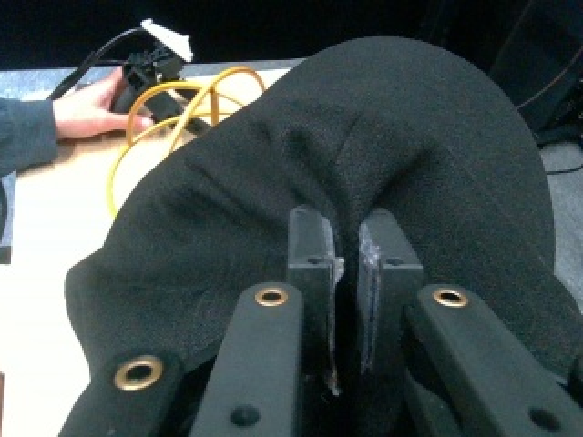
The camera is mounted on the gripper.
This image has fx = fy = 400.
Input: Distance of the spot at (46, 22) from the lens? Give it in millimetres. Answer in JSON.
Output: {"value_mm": 1270}
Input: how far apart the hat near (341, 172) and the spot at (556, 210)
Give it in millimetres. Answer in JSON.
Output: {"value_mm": 1657}
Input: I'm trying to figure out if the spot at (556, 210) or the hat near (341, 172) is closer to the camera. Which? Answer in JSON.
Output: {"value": "hat near (341, 172)"}
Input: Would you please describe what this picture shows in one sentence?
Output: A gripper with dark jaws is holding a large piece of black fabric, possibly a hat, above a light surface, while a person's hand holds a black device near a looped yellow cable in the background.
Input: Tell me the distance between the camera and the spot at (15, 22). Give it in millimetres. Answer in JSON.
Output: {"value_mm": 1248}
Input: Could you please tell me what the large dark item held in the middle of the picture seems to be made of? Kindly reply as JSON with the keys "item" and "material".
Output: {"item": "large dark item", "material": "fabric"}
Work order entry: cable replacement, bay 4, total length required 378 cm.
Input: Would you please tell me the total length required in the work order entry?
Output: 378 cm
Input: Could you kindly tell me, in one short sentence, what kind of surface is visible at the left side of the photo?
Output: It is a pale, light-coloured flat surface that looks like a tabletop.
